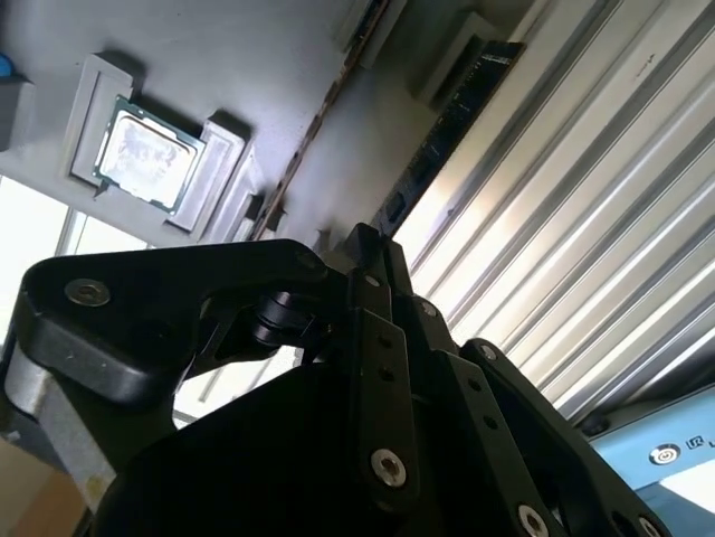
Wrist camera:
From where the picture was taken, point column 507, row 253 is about 9.0 inches away.
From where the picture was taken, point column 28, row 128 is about 7.2 inches away.
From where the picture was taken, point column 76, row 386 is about 2.6 inches away.
